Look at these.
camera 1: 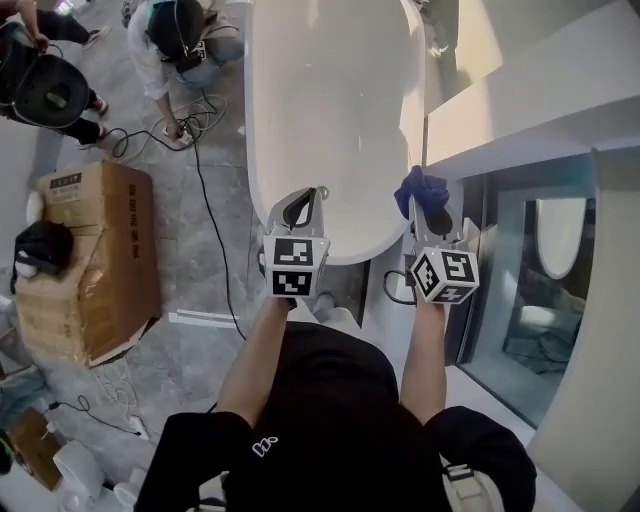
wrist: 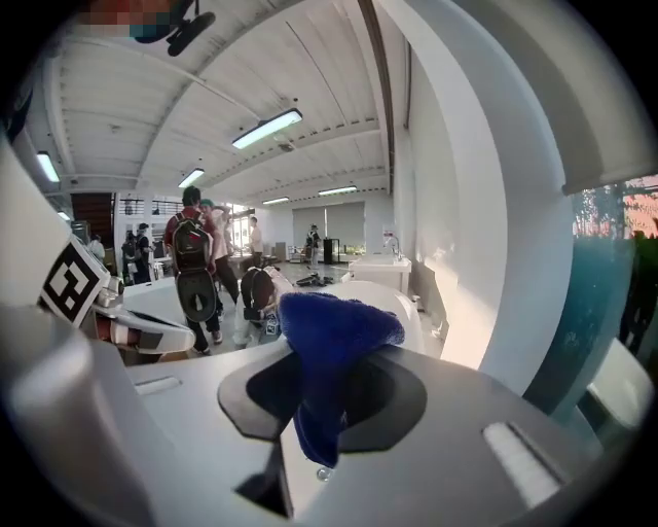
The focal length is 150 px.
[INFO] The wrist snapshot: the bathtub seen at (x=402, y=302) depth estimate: 0.89 metres
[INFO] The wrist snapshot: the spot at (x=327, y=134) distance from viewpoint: 2.10 metres
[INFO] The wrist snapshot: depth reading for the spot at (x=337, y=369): 0.08 metres
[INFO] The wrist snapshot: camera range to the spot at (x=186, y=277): 1.02 metres
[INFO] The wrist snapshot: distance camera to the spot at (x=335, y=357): 0.07 metres
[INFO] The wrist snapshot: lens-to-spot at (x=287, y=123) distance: 1.50 metres
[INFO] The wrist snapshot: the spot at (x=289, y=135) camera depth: 2.14 metres
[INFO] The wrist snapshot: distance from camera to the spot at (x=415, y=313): 0.77 metres
